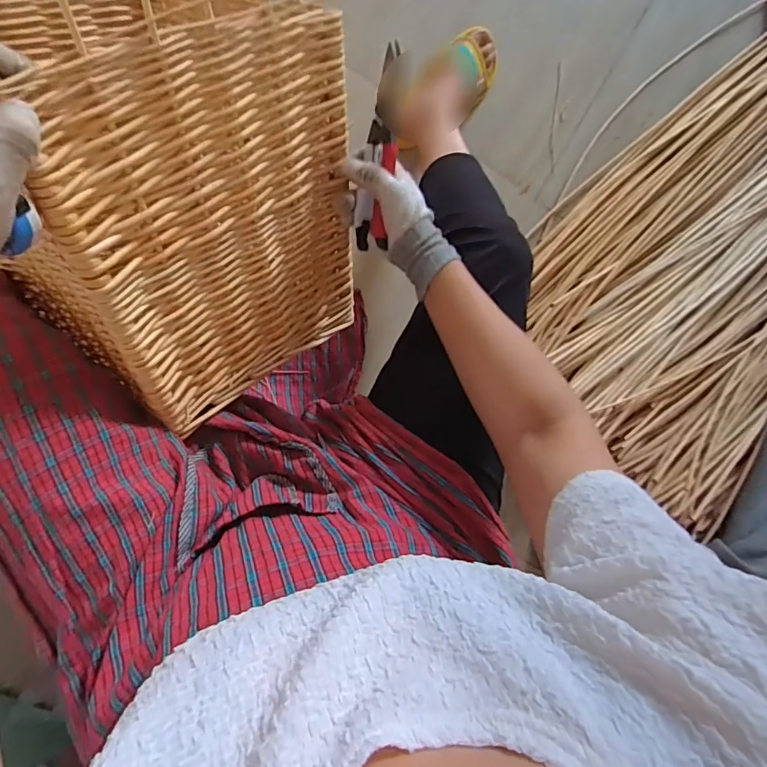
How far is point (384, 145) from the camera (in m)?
0.489
